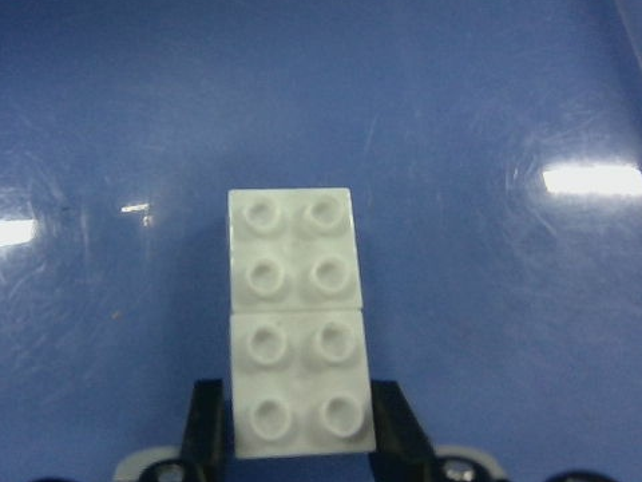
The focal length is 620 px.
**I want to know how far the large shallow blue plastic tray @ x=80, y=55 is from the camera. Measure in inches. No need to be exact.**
8 in.

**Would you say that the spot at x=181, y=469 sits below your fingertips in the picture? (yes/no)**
Yes.

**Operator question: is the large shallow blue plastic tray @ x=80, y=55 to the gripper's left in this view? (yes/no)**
Yes.

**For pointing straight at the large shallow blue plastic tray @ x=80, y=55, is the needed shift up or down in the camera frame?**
Up.

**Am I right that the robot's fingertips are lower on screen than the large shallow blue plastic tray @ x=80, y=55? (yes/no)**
Yes.

